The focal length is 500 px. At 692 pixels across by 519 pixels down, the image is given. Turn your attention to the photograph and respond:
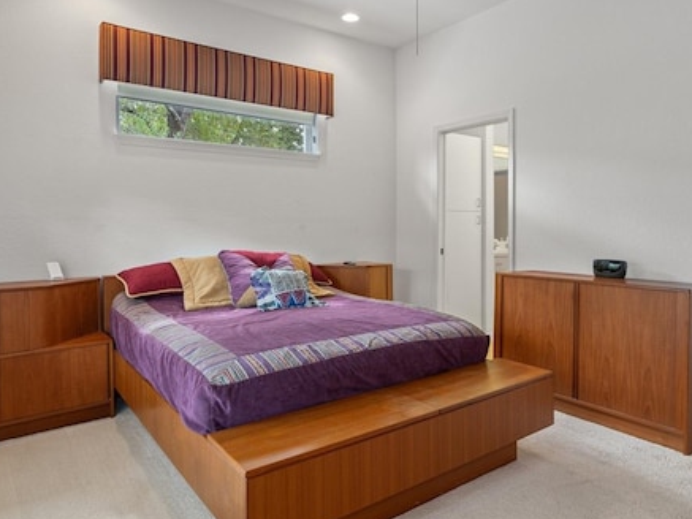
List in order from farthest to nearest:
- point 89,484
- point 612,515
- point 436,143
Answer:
point 436,143
point 89,484
point 612,515

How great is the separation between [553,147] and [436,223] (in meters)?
1.39

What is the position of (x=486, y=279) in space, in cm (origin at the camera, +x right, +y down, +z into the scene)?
(145, 20, 502)

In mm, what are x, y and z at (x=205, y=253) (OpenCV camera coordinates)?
(-1105, -55, 4090)

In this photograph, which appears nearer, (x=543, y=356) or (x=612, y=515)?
(x=612, y=515)

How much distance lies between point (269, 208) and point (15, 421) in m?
2.25

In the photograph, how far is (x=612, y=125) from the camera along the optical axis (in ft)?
10.5

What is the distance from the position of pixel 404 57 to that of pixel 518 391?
12.2ft

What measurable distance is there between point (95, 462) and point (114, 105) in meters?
2.39

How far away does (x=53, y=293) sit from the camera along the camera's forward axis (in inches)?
125

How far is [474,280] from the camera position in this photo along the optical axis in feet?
16.3

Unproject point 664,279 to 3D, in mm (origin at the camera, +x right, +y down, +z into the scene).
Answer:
(1998, 123, 2981)

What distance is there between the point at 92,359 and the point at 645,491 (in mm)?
3081

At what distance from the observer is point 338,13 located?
420 centimetres

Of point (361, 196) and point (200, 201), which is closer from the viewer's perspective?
point (200, 201)

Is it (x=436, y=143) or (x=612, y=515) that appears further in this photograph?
(x=436, y=143)

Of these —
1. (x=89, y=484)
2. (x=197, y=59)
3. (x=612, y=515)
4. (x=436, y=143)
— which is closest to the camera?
(x=612, y=515)

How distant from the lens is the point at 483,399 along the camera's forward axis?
2231 mm

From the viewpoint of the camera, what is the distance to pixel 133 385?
2.93m

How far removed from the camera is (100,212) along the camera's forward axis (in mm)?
3660

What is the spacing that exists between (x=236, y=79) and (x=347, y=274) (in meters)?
1.88

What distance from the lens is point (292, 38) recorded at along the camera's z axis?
4410 mm

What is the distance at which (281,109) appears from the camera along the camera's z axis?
440 centimetres
